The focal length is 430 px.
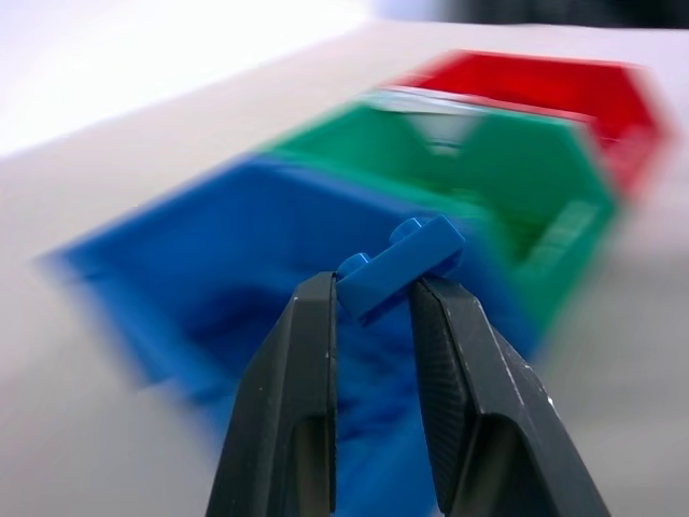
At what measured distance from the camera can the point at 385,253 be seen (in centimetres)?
9.2

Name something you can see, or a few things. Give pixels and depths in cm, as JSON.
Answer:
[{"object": "small blue block", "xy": [403, 260], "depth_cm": 9.2}]

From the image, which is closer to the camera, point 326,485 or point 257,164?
point 326,485

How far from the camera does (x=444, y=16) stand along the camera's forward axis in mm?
922

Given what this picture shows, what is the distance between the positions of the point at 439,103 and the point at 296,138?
98mm

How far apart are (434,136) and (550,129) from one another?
0.076m

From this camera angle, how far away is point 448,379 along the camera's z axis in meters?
0.066

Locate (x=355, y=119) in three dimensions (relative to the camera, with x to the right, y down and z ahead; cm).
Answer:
(0.8, -9.5, 28.5)

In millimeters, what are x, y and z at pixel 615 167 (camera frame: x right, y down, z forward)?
(163, -56, 253)

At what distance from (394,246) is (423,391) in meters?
0.031

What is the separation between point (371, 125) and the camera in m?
0.292

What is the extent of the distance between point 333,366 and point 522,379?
0.093 ft

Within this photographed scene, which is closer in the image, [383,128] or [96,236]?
[96,236]

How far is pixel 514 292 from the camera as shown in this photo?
0.574 feet

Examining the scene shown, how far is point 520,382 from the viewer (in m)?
0.062

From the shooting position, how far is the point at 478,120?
0.872 feet

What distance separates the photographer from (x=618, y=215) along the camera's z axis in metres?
0.251

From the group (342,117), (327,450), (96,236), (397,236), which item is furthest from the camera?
(342,117)
